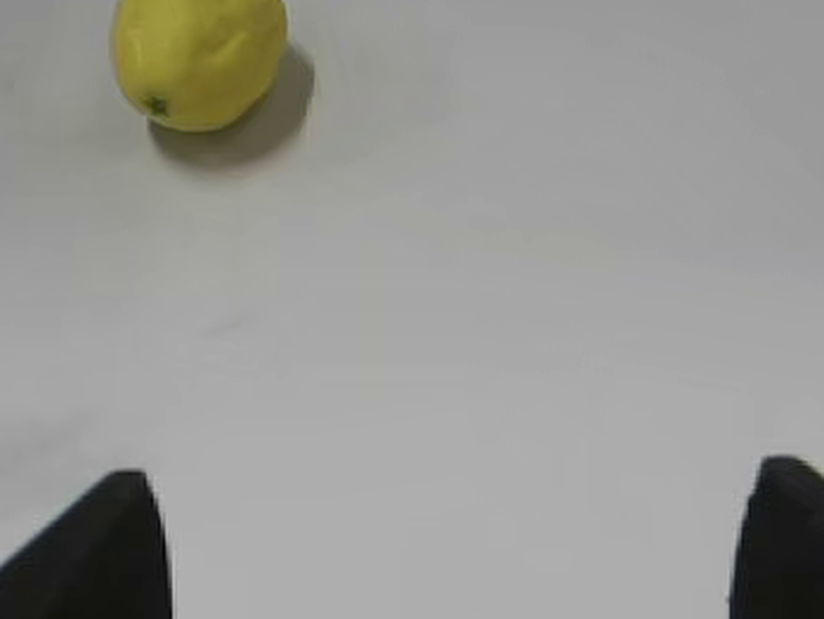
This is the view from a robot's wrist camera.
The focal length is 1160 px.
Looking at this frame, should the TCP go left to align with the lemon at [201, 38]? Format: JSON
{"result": true}
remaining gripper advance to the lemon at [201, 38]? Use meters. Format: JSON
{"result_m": 0.298}
